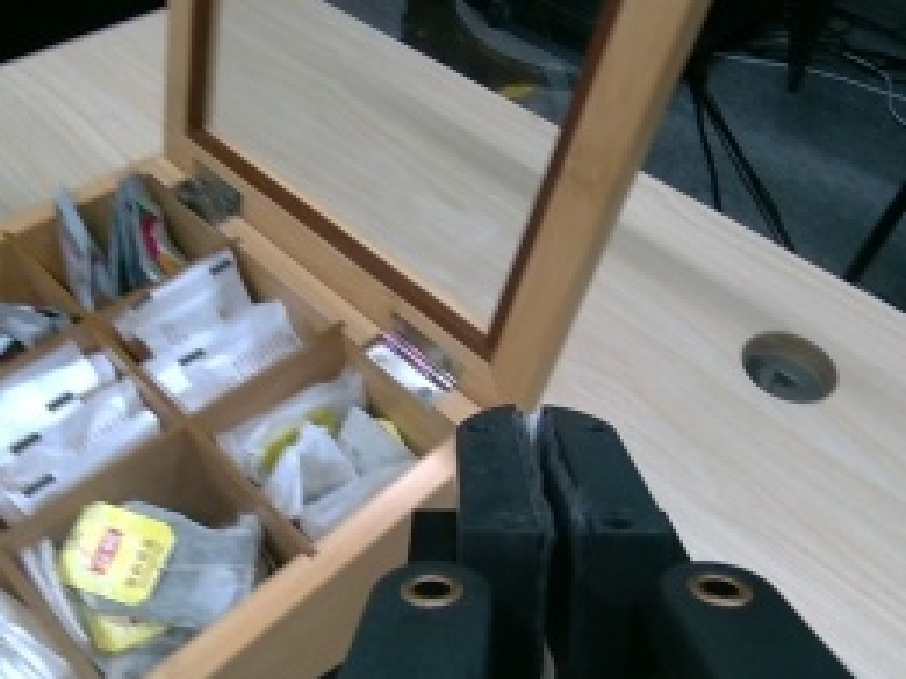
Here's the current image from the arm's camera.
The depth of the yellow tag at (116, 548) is 246 millimetres.
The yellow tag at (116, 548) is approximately 32 millimetres in width.
